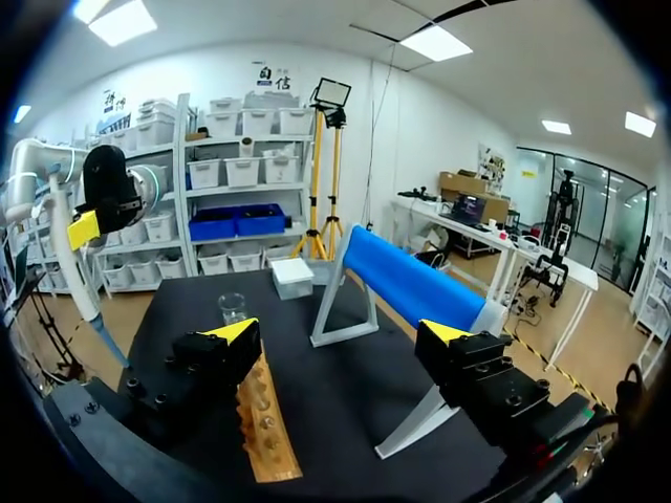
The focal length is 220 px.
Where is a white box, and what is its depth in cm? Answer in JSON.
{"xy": [291, 277], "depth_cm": 60.9}
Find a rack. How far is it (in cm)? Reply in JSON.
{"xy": [267, 422], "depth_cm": 20.1}
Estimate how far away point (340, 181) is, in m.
2.500
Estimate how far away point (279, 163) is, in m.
1.678
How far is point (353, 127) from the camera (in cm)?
233.5
